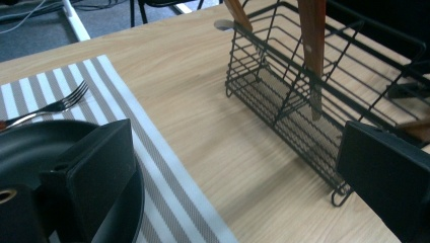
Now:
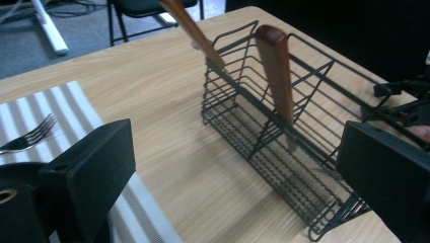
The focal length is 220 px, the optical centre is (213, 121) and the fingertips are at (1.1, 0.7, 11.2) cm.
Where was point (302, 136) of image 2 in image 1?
[337, 91]
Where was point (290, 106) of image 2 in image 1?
[321, 59]
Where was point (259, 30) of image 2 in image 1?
out of view
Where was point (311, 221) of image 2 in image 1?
[338, 184]
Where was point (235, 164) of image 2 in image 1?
[258, 133]
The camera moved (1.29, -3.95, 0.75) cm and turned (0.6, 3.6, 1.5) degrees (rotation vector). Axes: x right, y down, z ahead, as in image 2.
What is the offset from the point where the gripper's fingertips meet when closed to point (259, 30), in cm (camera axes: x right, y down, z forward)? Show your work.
In image 1: out of view, so can't triangulate
Estimated depth ≈ 11.2 cm
Right of the camera = (x − centre x) × depth ÷ focal length = (259 − 213) × 11.2 ÷ 220 = 2.3 cm
Down from the camera = (y − centre y) × depth ÷ focal length = (30 − 121) × 11.2 ÷ 220 = -4.6 cm
Offset = (right, down, depth) − fingertips = (2.3, -4.6, 11.2) − (1.1, 0.7, 11.2) = (1.2, -5.3, 0.0) cm
Would closing now pinch that exact spot? no
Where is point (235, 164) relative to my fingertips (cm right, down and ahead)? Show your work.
In image 1: (258, 133)
Lens distortion: small
Corrected for the turn = (258, 133) rotated by (-0.6, -3.6, -1.5) degrees = (244, 134)
Parallax in y = 134 − 164 = -30 px
Pixels from centre = 134 − 121 = 13 px
Depth = (focal length × move down − pixels from centre × move ahead) ÷ parallax = (220 × (-3.95) − 13 × 0.75) ÷ (-30) = (-869 − 9.75) ÷ (-30) = -878.75 ÷ (-30) = 29.3 cm
Right of the camera = (x − centre x) × depth ÷ focal length = (235 − 213) × 29.3 ÷ 220 = 2.9 cm
Down from the camera = (y − centre y) × depth ÷ focal length = (164 − 121) × 29.3 ÷ 220 = 5.7 cm
Offset = (right, down, depth) − fingertips = (2.9, 5.7, 29.3) − (1.1, 0.7, 11.2) = (1.8, 5.0, 18.1) cm
Would closing now pinch that exact spot? no
